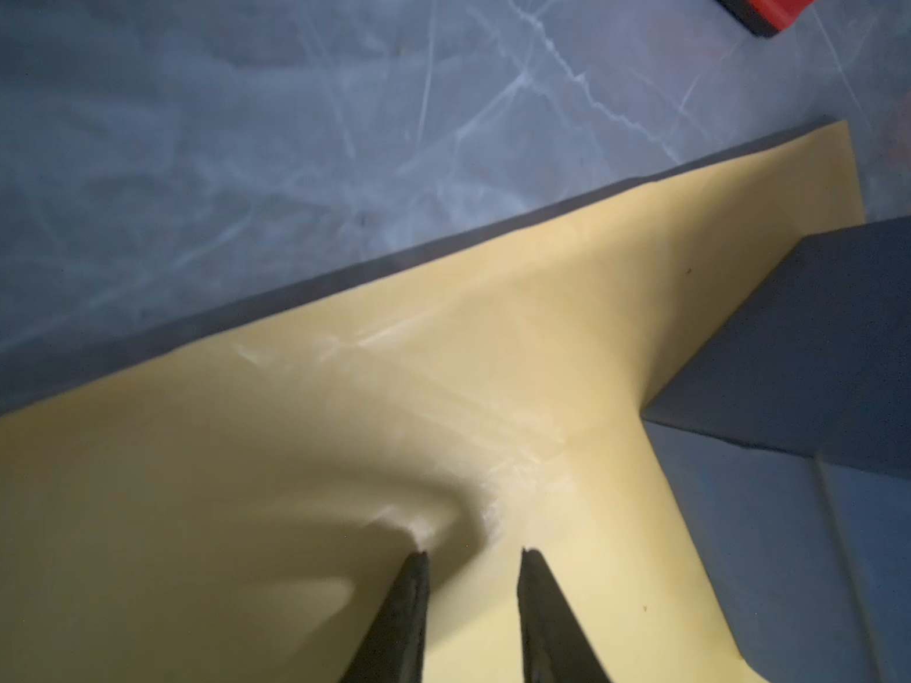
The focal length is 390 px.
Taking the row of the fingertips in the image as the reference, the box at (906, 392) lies above it.
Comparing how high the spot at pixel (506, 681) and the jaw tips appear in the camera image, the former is lower.
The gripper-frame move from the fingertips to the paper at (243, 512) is 4.8cm left, 2.4cm up and 0.3cm back.
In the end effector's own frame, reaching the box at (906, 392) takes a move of 10.0cm right, 4.0cm up and 1.4cm forward.
